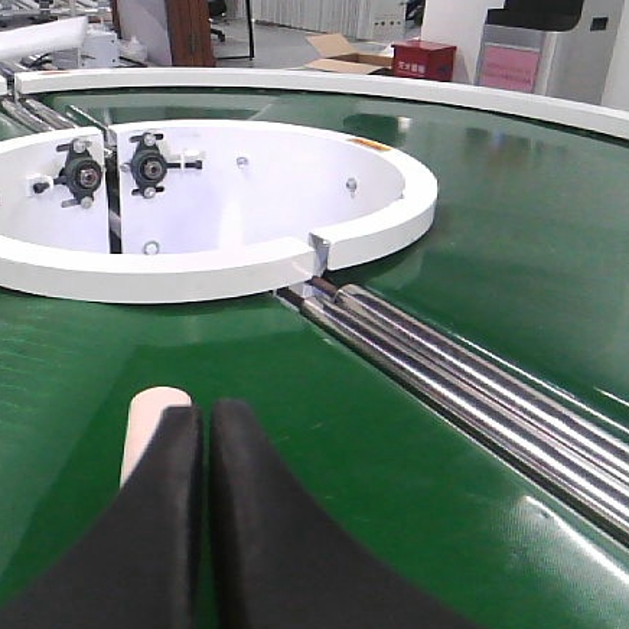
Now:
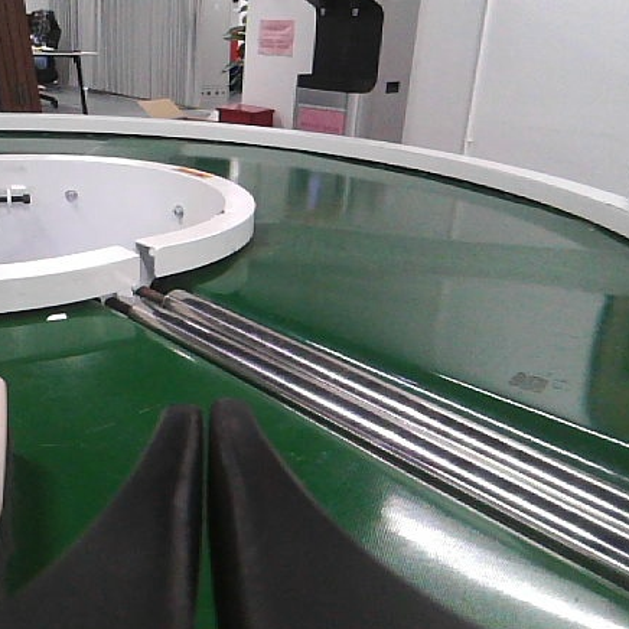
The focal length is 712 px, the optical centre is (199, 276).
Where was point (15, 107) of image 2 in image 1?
[187, 56]
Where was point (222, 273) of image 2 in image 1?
[397, 264]
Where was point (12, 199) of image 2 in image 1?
[185, 165]
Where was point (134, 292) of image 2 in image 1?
[306, 282]
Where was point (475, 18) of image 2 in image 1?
out of view
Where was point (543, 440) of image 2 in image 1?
out of view
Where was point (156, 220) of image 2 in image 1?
[328, 191]
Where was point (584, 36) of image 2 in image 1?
out of view
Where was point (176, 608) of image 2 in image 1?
on the gripper
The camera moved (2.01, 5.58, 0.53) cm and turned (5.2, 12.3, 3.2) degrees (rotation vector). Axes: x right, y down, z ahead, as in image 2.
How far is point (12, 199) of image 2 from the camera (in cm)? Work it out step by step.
Same point in image 1: (185, 165)
Lens distortion: small
With the camera's turn undone = (185, 165) rotated by (-5.2, -12.3, -3.2) degrees = (25, 234)
Parallax in y = 234 - 199 = 35 px
Pixels from centre = 234 - 276 = -42 px
Depth = (focal length * move down - pixels from centre * move ahead) / parallax = (712 * 5.58 - (-42) * 0.53) / 35 = (3972.96 - (-22.26)) / 35 = 3995.22 / 35 = 114.1 cm
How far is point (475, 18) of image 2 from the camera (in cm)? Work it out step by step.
Same point in image 1: out of view, so can't triangulate
Estimated depth: about 340.2 cm
